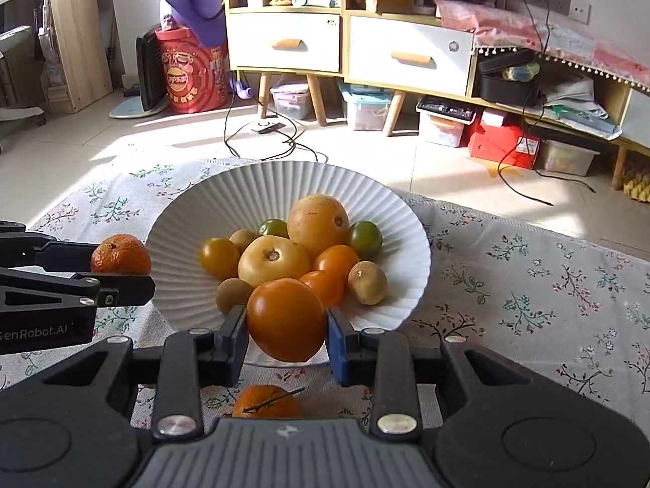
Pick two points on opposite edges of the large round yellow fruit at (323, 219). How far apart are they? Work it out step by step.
Physical span: about 4.6 cm
Endpoints: (289, 236), (345, 210)
Apparent span = sqrt((345 - 289)^2 + (236 - 210)^2) = 62 px
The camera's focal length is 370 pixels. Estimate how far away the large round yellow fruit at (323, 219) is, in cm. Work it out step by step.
Depth = focal length * physical span / apparent span = 370 * 4.6 / 62 = 27.5 cm
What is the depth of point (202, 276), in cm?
26.5
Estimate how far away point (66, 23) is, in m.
1.297
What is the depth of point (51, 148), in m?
1.268
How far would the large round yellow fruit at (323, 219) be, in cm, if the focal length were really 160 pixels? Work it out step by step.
Depth = focal length * physical span / apparent span = 160 * 4.6 / 62 = 11.9 cm
